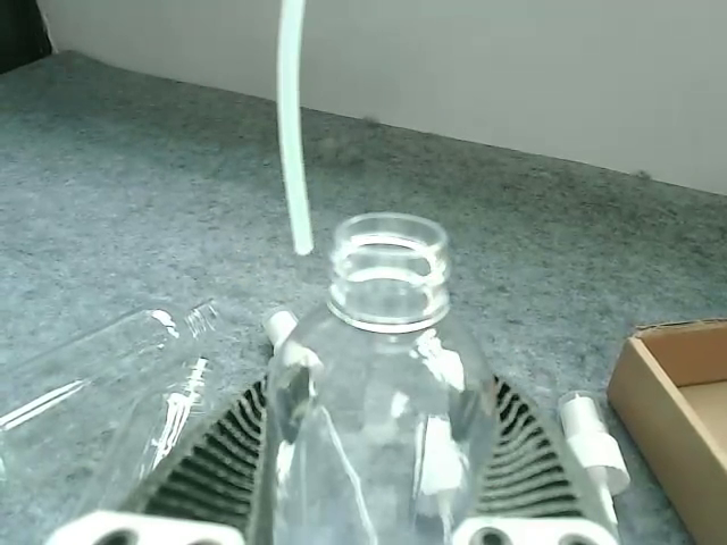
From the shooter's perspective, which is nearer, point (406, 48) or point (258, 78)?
point (406, 48)

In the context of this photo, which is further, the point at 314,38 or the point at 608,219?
the point at 314,38

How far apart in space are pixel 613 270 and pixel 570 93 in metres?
0.160

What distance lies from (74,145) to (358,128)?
25.1cm

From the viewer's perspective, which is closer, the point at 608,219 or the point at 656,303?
the point at 656,303

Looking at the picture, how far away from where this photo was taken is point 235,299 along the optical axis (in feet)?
0.987

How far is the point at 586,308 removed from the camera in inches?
11.65

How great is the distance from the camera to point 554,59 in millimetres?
394

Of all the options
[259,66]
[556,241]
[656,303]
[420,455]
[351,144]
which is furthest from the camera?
[259,66]

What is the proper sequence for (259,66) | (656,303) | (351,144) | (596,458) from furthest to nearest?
(259,66) > (351,144) > (656,303) > (596,458)

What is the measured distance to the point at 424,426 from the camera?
3.99 inches

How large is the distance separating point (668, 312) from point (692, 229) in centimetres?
9.4

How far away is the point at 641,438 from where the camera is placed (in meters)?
0.221

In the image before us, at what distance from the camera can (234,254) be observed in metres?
0.333

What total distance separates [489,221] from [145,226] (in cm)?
24.0

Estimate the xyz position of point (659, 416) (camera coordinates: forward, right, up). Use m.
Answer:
(0.207, 0.113, -0.058)

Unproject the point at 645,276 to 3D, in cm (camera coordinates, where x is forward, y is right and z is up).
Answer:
(31.7, 16.5, -0.2)

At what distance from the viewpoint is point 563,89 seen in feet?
1.320

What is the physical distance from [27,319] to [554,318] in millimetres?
295

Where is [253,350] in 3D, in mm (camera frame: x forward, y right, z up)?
(271, -65, -41)

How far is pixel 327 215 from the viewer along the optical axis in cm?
37.0

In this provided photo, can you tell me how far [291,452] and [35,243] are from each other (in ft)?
1.053

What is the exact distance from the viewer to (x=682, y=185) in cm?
39.9
